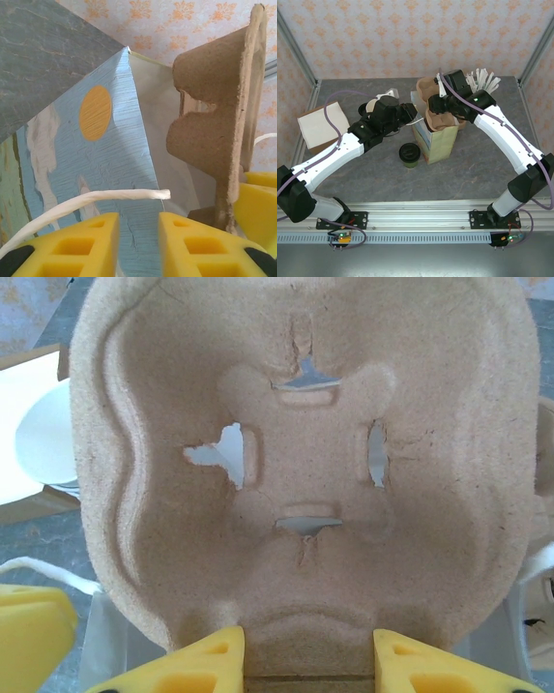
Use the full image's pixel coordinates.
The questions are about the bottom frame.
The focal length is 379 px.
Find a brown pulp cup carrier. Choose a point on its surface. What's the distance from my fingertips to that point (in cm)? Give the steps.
Where the fingertips would meet: at (314, 648), depth ≈ 9.3 cm
Brown pulp cup carrier: at (309, 471), depth ≈ 11.9 cm
Forward = object depth − fingertip depth = 11.9 − 9.3 = 2.6 cm
Right of the fingertips ≈ -0.1 cm
Down from the fingertips ≈ -4.6 cm
Straight-line distance = √(forward² + right² + down²) = √(2.6² + (-0.1)² + (-4.6)²) = 5.3 cm
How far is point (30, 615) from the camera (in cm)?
10.5
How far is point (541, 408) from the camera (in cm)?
30.7
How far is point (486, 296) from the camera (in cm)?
7.9
